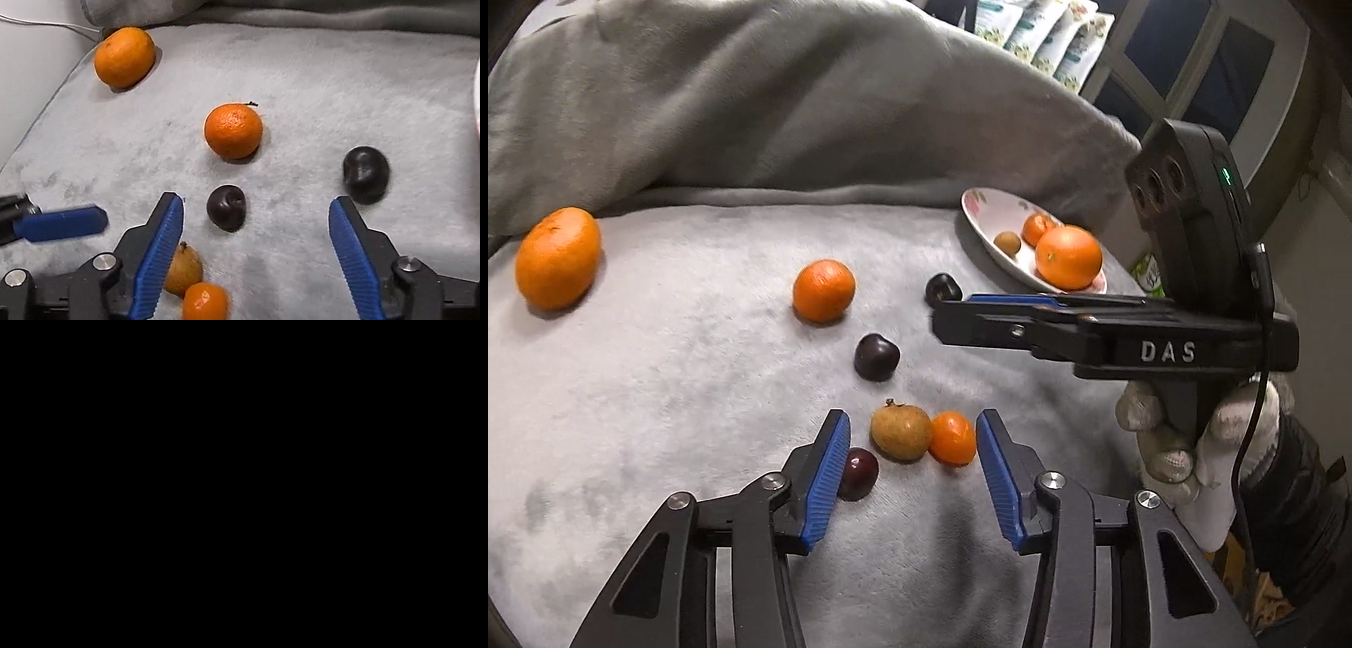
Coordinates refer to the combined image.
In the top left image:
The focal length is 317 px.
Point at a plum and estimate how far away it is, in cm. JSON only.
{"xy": [226, 207], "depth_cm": 16.9}
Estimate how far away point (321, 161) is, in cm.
18.2
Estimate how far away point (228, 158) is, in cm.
20.3
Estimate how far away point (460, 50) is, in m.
0.188
